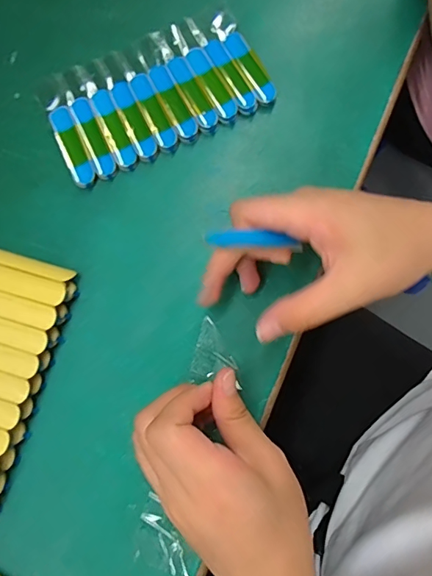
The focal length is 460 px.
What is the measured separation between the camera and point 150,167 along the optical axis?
1.057ft

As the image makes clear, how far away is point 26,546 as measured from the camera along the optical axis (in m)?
0.289

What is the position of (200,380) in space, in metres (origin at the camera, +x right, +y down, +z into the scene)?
(-0.009, 0.059, 0.296)

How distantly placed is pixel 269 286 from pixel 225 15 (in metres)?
0.206

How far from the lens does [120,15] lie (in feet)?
1.122

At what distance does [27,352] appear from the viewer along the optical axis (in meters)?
0.290

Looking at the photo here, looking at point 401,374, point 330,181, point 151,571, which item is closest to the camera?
point 151,571

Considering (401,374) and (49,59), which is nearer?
(49,59)

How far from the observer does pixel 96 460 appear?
0.977 ft

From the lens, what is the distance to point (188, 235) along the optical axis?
0.317 meters

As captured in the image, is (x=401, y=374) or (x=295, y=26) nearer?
(x=295, y=26)

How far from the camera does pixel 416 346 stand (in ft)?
1.722

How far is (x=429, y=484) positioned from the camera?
10.12 inches

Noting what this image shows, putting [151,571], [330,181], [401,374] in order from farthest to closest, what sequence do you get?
1. [401,374]
2. [330,181]
3. [151,571]

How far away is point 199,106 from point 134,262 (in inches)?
4.65

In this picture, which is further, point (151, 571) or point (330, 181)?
point (330, 181)

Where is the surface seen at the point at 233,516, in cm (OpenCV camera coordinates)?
(0.8, 10.5, 21.6)

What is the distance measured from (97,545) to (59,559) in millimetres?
23

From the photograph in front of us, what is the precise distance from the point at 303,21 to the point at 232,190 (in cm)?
14.1

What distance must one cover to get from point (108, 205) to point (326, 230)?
0.521 ft

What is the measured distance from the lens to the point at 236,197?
0.318 metres

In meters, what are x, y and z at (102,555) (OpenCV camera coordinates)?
(-0.067, 0.159, 0.284)

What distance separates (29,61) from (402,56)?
10.92 inches
